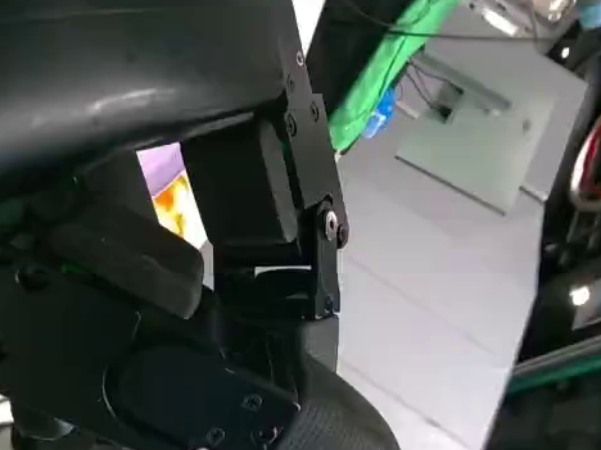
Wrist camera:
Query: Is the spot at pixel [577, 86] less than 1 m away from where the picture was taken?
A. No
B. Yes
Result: A. No
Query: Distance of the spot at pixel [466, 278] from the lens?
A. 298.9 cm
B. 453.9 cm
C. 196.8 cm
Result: C. 196.8 cm
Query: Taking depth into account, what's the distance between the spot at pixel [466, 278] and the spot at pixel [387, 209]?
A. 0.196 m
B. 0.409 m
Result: B. 0.409 m
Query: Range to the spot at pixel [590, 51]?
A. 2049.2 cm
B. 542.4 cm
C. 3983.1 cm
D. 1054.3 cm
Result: B. 542.4 cm
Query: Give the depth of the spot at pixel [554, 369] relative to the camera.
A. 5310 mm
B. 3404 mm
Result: B. 3404 mm
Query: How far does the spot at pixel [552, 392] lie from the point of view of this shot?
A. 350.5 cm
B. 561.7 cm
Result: A. 350.5 cm
